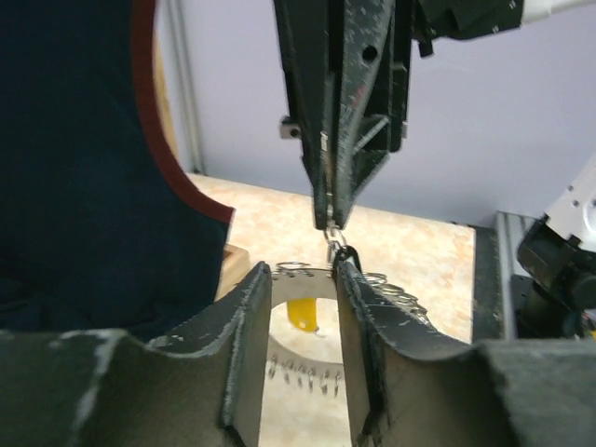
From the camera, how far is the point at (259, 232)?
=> It's 0.682 m away.
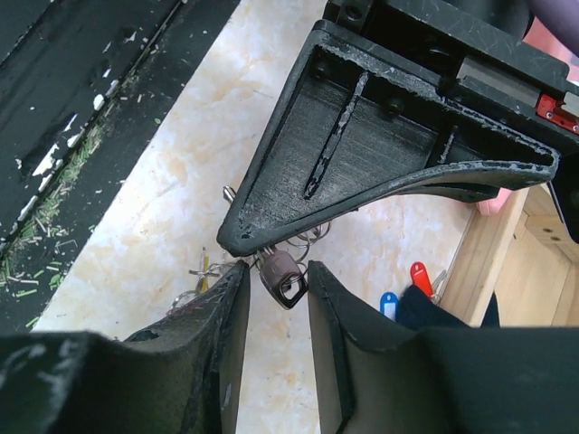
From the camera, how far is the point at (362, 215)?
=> It's 0.370 m away.
